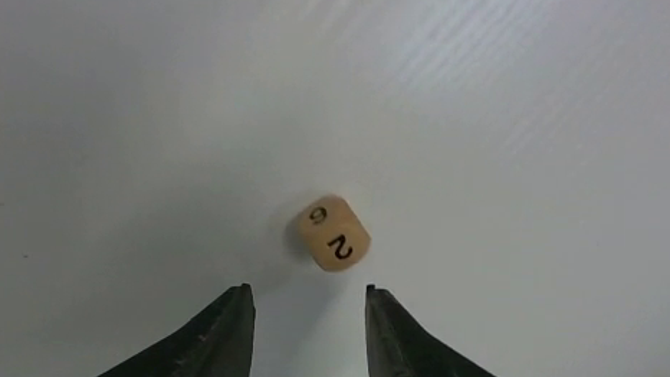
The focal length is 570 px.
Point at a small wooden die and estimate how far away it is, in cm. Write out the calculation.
Location: (331, 229)
Endpoints: (312, 203), (353, 264)
Apparent size = √((353 − 312)² + (264 − 203)²) = 73 px
True size ≈ 2.0 cm
Depth = focal length × true size ÷ apparent size = 570 × 2.0 ÷ 73 = 15.6 cm
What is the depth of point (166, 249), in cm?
15.5
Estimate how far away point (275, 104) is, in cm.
14.3
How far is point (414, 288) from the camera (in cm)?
18.4
